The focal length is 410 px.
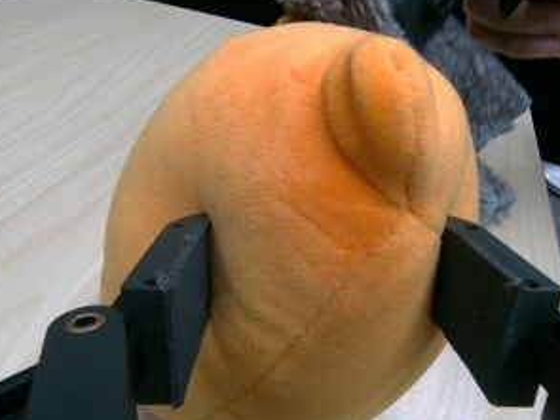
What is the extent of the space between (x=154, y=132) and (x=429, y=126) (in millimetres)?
67

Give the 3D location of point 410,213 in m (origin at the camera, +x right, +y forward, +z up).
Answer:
(0.026, 0.083, -0.001)

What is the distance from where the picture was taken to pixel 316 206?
0.270 ft

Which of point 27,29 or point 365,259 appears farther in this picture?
point 27,29

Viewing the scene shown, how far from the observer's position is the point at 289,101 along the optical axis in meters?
0.088

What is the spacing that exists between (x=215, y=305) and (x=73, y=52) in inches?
14.86

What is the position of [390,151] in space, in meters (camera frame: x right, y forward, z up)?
(0.021, 0.078, 0.011)

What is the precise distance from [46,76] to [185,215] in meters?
0.316

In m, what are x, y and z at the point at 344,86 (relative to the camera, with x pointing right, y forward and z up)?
(0.013, 0.082, 0.024)

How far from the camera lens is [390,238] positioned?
0.081 metres

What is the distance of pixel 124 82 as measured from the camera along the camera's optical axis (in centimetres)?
34.6

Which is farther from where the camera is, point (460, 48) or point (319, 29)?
point (460, 48)

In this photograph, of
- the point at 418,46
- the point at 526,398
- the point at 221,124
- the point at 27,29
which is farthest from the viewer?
the point at 27,29

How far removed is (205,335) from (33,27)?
45.5 cm

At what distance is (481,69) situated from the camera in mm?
179

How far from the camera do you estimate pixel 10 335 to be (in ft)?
0.545

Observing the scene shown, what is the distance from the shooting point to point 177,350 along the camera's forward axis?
0.070 metres

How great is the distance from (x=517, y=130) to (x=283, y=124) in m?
0.341

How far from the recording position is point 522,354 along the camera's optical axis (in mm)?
69

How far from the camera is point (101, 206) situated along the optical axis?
0.753 feet

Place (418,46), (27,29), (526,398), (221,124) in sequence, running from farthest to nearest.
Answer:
1. (27,29)
2. (418,46)
3. (221,124)
4. (526,398)

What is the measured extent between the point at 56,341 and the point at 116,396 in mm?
16

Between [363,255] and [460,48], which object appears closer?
[363,255]
